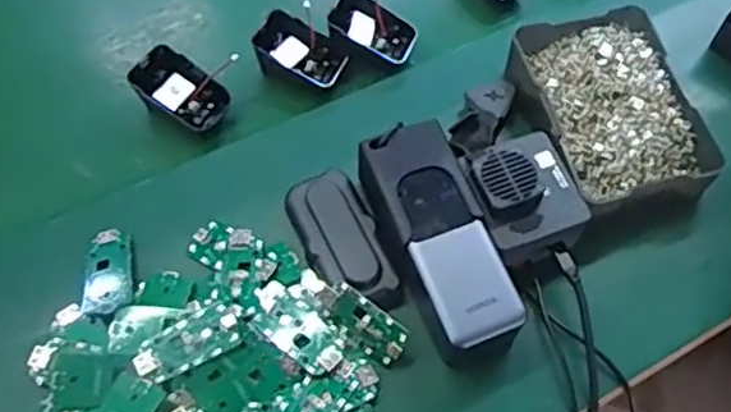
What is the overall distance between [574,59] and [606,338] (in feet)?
0.716

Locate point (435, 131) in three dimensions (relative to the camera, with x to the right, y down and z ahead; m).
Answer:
(0.048, -0.051, 0.506)

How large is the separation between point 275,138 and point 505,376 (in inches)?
10.03

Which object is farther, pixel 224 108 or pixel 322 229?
pixel 224 108

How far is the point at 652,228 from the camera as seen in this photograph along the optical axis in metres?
0.534

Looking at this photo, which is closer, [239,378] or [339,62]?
[239,378]

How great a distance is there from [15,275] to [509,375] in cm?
34.4

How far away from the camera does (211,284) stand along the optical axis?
50.5cm

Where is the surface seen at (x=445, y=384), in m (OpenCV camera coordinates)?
(0.053, 0.118, 0.486)

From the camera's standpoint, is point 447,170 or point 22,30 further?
point 22,30

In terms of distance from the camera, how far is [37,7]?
0.693 m

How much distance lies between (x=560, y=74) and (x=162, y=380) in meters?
0.357

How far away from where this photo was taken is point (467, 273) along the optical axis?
46.7 cm

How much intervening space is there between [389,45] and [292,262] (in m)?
0.205

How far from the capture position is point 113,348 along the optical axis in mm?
483

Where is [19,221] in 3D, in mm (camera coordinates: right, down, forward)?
(-245, 12, 560)

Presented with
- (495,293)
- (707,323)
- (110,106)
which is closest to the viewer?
(495,293)

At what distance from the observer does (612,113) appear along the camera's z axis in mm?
545

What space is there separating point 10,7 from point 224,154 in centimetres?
26.8

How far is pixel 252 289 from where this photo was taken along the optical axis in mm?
503

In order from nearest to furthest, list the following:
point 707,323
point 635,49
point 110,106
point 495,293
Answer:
point 495,293 → point 707,323 → point 635,49 → point 110,106

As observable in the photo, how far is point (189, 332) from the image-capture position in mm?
485

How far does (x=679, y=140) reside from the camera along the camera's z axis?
53.9 centimetres
